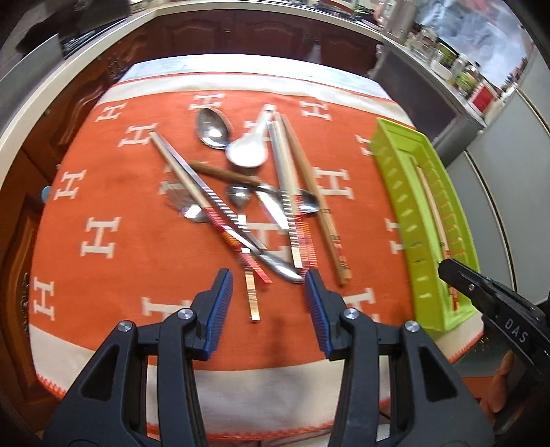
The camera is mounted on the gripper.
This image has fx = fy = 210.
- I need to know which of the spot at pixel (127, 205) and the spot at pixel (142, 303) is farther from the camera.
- the spot at pixel (127, 205)
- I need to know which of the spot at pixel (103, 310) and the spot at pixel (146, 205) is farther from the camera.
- the spot at pixel (146, 205)
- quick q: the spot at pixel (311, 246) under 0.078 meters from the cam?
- nope
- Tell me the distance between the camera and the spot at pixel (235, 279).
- about 0.179 meters
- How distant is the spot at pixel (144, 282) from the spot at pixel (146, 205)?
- about 0.080 meters
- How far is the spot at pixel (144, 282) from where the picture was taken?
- about 0.162 meters
